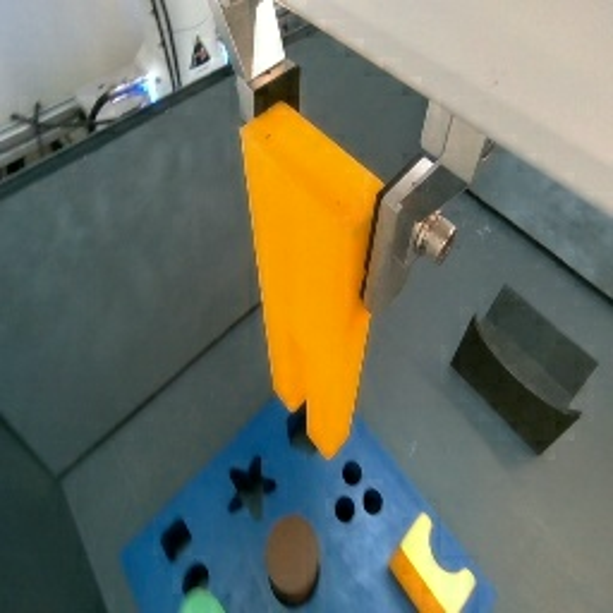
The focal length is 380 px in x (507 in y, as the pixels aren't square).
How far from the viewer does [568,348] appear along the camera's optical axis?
44.1 cm

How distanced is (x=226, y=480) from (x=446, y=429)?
0.250m

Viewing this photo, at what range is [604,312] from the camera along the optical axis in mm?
505

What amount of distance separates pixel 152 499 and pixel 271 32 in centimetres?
37.2

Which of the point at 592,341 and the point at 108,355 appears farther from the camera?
the point at 592,341

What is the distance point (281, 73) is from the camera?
0.451 feet

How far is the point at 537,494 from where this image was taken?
395 mm

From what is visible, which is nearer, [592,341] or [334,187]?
[334,187]

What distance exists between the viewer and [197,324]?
0.463 metres

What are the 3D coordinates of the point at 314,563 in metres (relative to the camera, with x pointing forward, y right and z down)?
(0.274, 0.011, 0.141)

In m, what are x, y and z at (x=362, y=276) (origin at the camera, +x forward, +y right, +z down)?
(0.131, 0.022, -0.008)

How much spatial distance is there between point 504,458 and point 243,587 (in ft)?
0.973

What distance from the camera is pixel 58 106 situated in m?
0.755

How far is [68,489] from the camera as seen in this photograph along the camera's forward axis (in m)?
0.395

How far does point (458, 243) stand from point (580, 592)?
34.9 cm

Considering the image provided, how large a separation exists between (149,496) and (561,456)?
451mm

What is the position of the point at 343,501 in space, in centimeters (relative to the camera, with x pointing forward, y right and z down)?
(35.0, 4.1, 13.5)

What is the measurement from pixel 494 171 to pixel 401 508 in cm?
44.4

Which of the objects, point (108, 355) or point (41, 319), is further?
point (108, 355)

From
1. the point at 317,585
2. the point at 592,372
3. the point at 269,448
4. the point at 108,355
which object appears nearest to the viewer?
the point at 317,585

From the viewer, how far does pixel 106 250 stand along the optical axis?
16.10 inches

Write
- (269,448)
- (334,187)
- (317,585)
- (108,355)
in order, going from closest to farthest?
1. (334,187)
2. (317,585)
3. (269,448)
4. (108,355)

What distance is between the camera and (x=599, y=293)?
1.703ft
